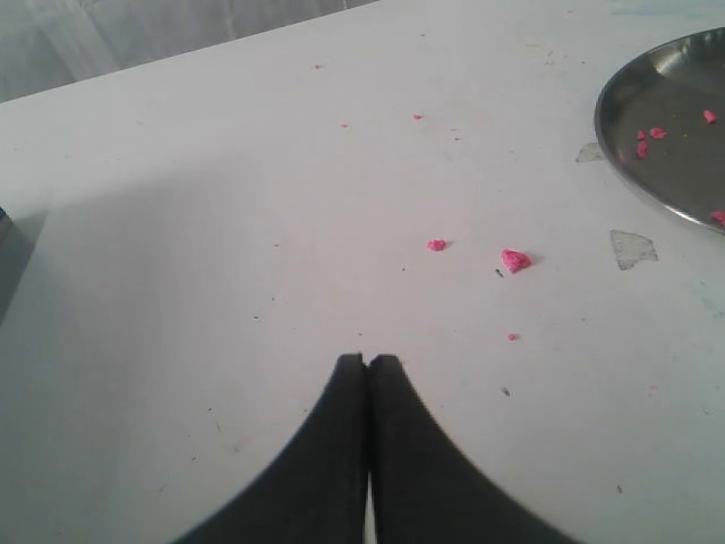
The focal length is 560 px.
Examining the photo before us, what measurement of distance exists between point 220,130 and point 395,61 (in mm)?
176

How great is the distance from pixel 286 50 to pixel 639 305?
0.452 metres

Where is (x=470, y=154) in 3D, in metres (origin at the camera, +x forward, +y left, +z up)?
(0.399, -0.078, 0.066)

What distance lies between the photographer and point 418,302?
30.8 centimetres

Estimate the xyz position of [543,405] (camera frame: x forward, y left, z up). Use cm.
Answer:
(25.2, -8.2, -7.1)

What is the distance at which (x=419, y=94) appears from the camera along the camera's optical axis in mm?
476

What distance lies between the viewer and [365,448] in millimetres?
87

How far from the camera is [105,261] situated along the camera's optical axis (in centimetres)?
38.9

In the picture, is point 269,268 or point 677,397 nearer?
point 677,397

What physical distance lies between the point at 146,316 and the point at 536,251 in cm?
23.5

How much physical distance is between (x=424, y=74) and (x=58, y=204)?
32.8 cm

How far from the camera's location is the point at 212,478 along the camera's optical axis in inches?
10.06

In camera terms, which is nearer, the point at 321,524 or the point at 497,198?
the point at 321,524

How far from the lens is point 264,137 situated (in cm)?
47.3

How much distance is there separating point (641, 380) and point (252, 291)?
21.3 cm

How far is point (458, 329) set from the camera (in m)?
0.290

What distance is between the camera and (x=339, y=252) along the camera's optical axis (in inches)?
13.81

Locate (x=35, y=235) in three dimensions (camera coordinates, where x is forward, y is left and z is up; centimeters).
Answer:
(43.1, 24.9, 0.9)

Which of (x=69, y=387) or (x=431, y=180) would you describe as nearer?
(x=69, y=387)

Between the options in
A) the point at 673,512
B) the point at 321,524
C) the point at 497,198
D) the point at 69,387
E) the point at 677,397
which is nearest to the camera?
the point at 321,524

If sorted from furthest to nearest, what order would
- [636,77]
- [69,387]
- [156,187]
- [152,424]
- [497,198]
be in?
[156,187]
[636,77]
[497,198]
[69,387]
[152,424]

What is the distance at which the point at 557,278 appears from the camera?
0.302 m

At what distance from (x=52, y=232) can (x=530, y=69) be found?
1.322ft
